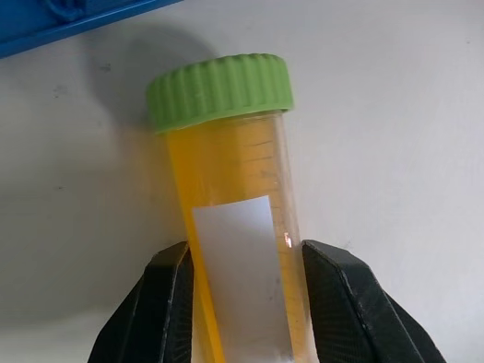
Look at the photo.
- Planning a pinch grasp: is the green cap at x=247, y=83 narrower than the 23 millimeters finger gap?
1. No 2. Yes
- 2. Yes
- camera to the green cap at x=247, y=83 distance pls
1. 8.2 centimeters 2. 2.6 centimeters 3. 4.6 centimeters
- 1. 8.2 centimeters
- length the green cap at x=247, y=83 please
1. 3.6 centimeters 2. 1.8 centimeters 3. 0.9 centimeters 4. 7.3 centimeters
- 1. 3.6 centimeters
